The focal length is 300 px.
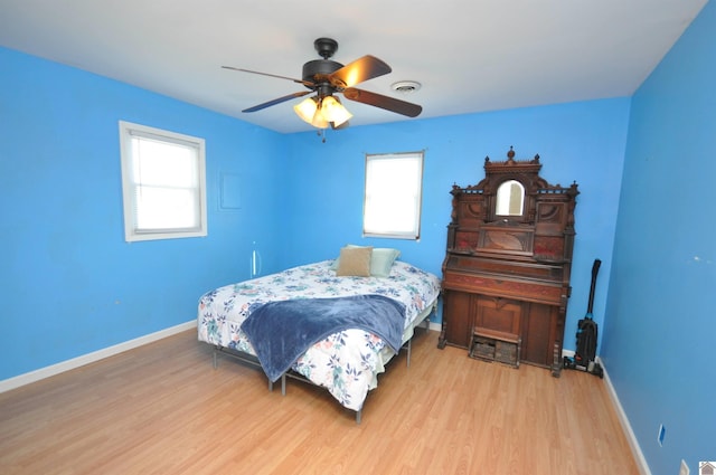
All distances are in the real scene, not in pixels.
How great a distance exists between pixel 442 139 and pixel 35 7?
3.39 m

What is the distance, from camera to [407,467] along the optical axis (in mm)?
1691

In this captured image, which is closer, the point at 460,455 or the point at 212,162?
the point at 460,455

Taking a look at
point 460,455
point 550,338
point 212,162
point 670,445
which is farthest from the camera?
point 212,162

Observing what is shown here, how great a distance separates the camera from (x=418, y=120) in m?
3.63

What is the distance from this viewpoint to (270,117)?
377 cm

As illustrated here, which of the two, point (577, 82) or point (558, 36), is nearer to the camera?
point (558, 36)

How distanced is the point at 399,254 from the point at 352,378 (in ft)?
6.72

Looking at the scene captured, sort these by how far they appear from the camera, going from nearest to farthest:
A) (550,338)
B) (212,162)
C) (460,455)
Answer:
(460,455)
(550,338)
(212,162)

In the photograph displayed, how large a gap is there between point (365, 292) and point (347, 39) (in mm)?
1973

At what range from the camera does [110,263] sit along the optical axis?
2.79 metres

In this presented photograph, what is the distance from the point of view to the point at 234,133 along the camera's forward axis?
3.84 metres

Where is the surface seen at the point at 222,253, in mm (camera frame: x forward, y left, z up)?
(3842, 1751, -202)

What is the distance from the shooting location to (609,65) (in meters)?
2.18

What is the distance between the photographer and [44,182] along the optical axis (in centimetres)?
237

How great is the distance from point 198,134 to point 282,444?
3.22 m

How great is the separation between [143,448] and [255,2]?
8.67 feet

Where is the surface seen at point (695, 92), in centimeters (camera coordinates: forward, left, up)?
(156, -176, 76)

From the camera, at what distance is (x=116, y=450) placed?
1.75 metres

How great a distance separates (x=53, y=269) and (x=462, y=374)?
360cm

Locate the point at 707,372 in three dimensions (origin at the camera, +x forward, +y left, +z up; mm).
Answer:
(1205, -1412, -547)

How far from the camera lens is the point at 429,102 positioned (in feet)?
9.98
